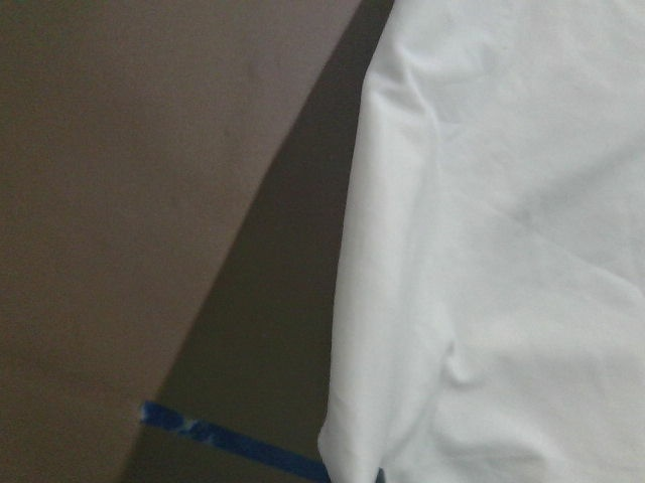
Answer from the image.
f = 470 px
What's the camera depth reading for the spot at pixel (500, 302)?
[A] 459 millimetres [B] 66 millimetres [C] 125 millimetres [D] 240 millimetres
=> [D]
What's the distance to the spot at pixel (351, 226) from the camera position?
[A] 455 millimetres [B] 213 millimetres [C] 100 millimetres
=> [B]
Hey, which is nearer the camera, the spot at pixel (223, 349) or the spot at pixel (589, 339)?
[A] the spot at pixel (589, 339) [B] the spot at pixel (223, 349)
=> [B]
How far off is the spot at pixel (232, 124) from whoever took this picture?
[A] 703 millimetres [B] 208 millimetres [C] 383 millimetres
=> [B]
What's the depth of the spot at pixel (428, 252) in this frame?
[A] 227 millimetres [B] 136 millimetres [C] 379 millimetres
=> [A]
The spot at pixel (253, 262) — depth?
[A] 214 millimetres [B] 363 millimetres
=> [A]
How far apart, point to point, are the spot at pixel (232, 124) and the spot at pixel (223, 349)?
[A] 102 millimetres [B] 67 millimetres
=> [A]
